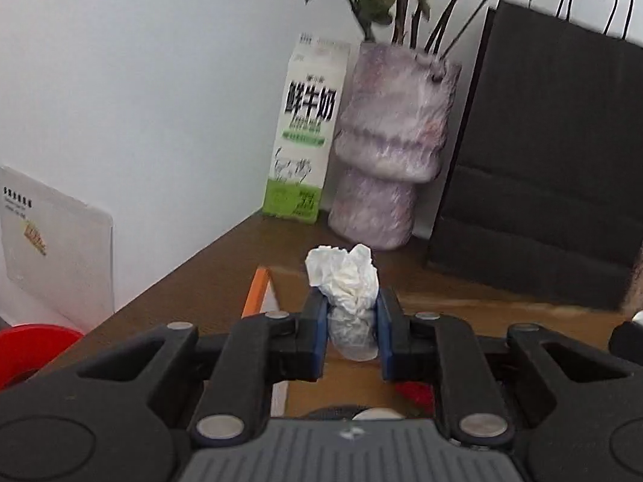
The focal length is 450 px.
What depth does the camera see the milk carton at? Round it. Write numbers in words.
Fifty-three centimetres
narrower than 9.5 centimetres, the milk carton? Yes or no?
Yes
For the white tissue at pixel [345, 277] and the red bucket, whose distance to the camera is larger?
The red bucket
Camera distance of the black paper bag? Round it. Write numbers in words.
Forty-six centimetres
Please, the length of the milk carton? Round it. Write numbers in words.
Twenty-three centimetres
